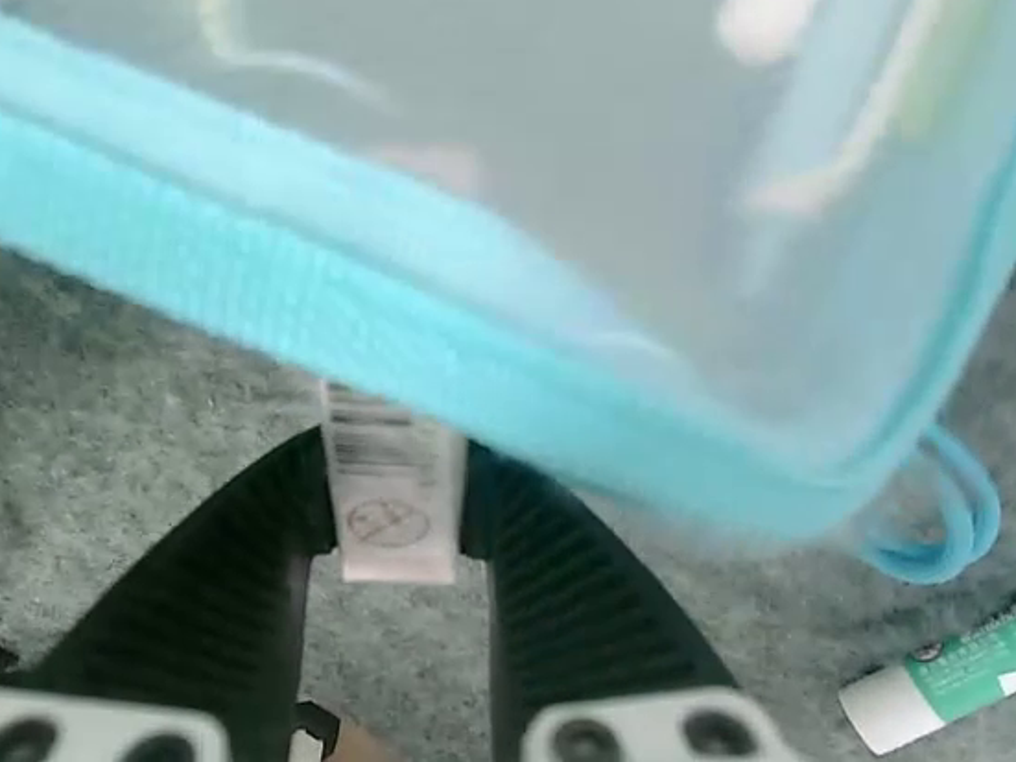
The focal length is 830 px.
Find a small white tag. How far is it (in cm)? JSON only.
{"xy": [384, 506], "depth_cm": 11.4}
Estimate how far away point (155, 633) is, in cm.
8.3
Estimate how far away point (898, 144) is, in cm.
15.6
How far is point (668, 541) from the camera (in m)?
0.23
